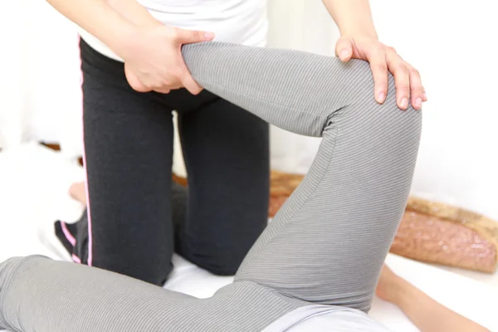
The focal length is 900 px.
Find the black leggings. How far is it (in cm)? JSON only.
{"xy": [149, 180], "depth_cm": 189.7}
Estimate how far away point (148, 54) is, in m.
1.63
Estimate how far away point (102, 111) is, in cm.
185.4
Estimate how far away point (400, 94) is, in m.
1.49
